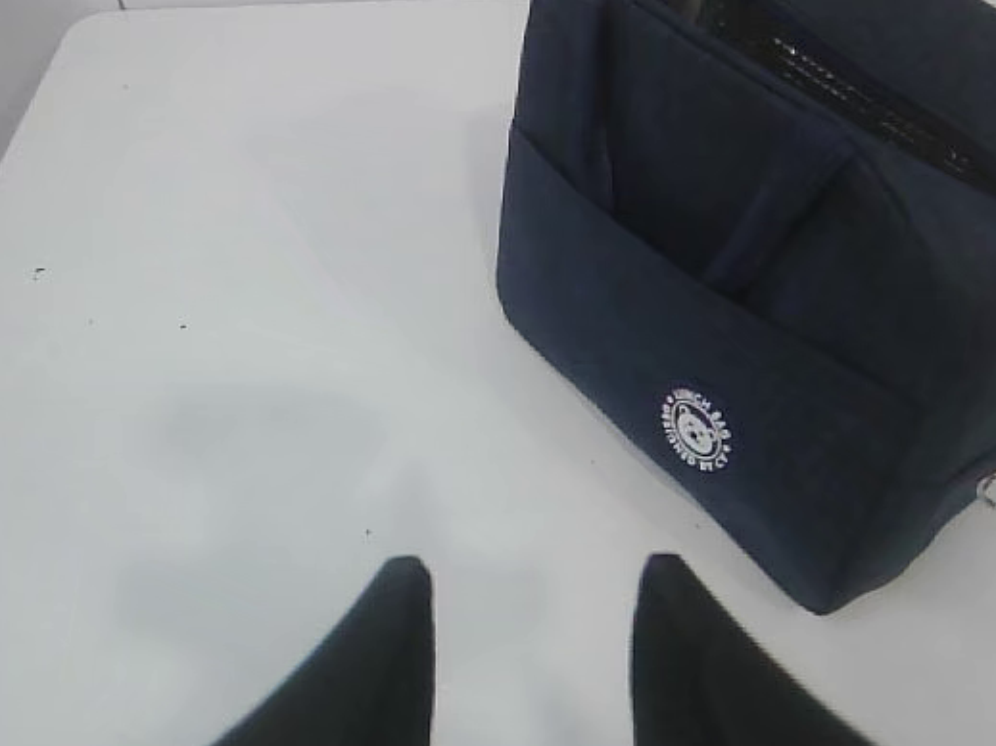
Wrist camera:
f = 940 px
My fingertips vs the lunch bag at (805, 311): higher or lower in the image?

The fingertips are lower in the image.

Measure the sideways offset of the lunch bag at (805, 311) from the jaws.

9.1 cm to the right to line up with the lunch bag at (805, 311).

